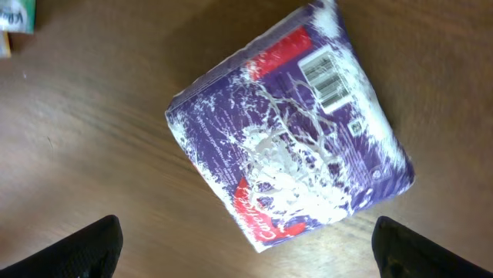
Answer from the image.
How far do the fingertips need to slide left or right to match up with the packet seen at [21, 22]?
187 millimeters to the left

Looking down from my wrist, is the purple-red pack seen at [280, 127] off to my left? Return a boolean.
false

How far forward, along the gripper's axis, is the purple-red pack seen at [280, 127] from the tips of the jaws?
60 millimeters

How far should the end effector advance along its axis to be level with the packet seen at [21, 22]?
155 millimeters

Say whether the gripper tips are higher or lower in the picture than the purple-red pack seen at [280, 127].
lower

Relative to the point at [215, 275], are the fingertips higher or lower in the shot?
higher

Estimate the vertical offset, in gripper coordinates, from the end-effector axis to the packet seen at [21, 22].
73 millimeters up

